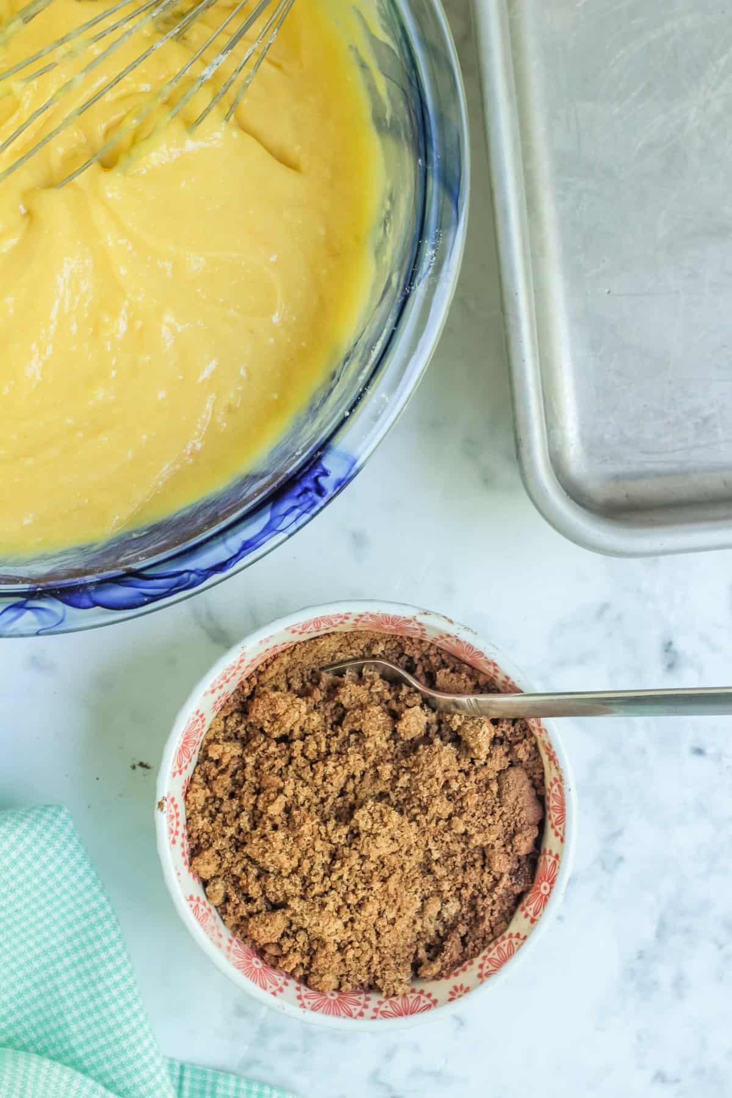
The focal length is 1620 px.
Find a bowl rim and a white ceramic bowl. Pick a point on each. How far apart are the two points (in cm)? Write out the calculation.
Bowl rim: at (165, 787), depth ~ 44.9 cm
White ceramic bowl: at (241, 954), depth ~ 45.7 cm
Difference in the image plane ~ 5.3 cm
Depth difference = 45.7 - 44.9 = 0.8 cm
Total distance = sqrt(difference in the image plane**2 + depth difference**2) = sqrt(5.3**2 + 0.8**2) = 5.4 cm
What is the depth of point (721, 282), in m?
0.471
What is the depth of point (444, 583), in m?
0.489
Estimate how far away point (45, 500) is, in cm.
43.3
